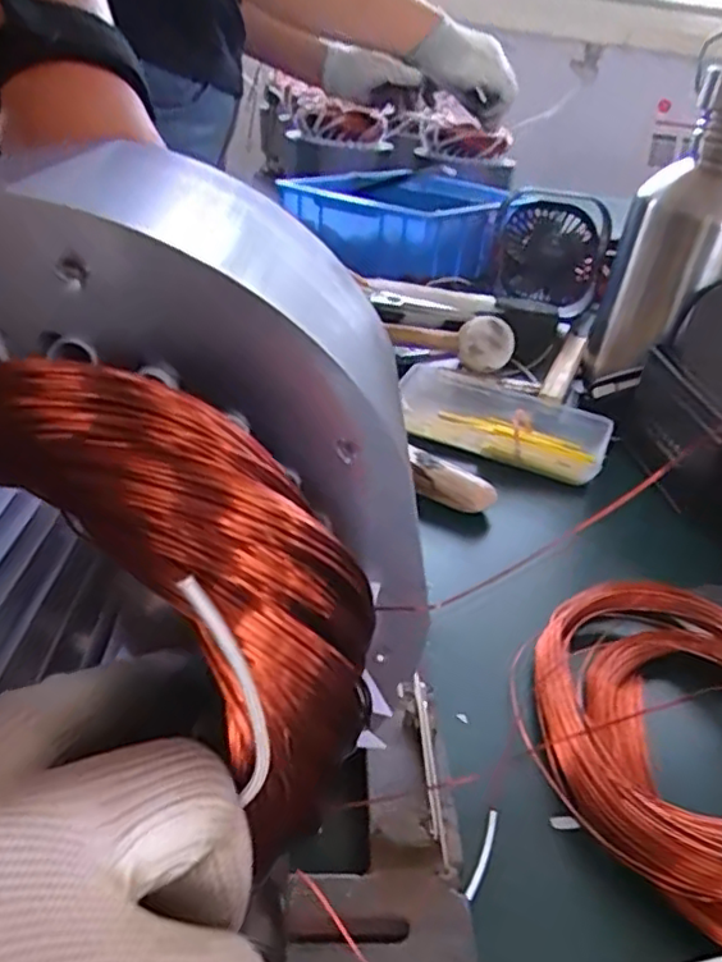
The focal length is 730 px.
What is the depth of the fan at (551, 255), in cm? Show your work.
Edges: (563, 192), (563, 321)
Real span ≈ 13.8 cm
Span in pixels = 321 - 192 = 129 px
Distance from the camera = focal length × real span / span in pixels = 730 × 13.8 / 129 = 78.1 cm
